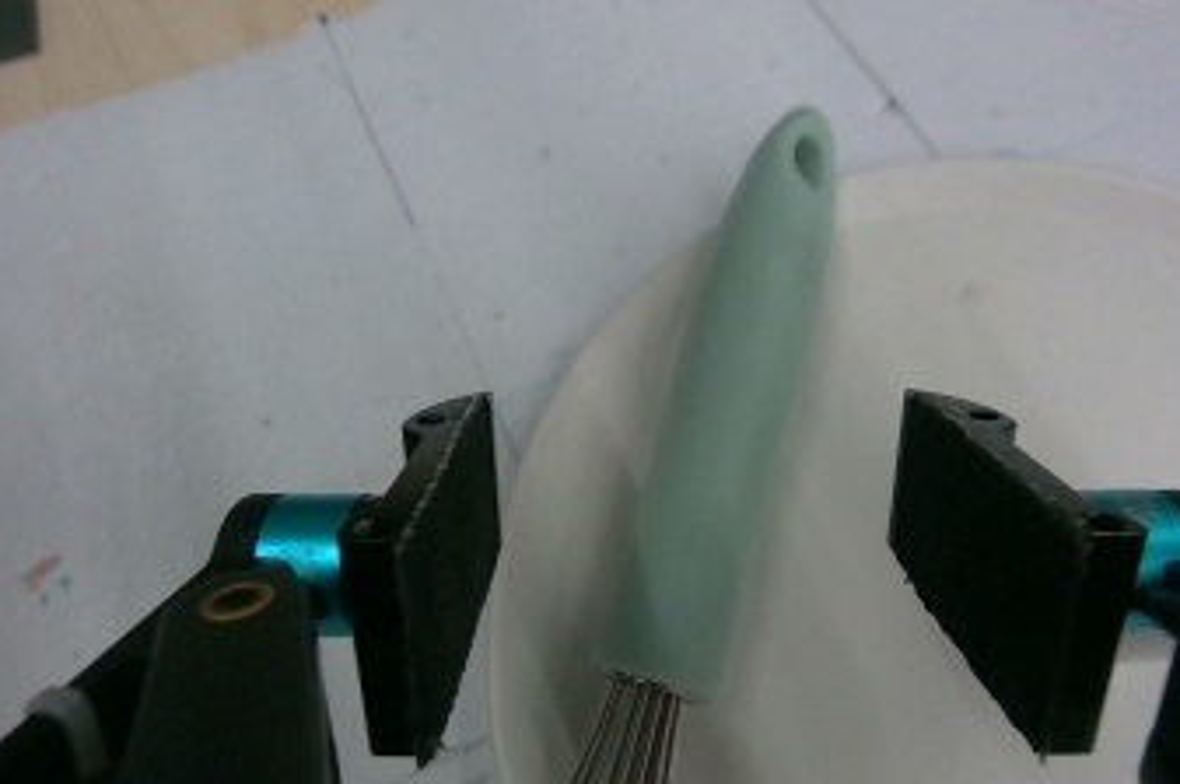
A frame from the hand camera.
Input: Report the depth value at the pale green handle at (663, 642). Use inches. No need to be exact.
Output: 5 in
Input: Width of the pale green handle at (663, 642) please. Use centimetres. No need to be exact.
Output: 2 cm
